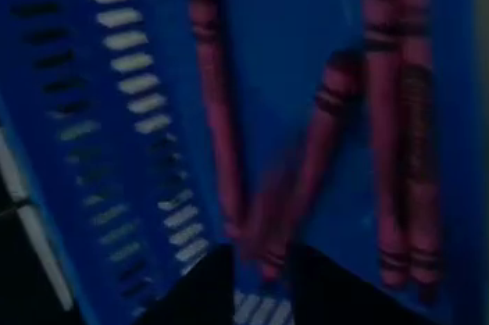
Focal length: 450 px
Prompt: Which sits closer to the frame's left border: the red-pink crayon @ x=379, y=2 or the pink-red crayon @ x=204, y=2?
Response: the pink-red crayon

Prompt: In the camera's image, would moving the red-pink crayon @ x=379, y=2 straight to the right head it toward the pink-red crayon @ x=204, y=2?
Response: no

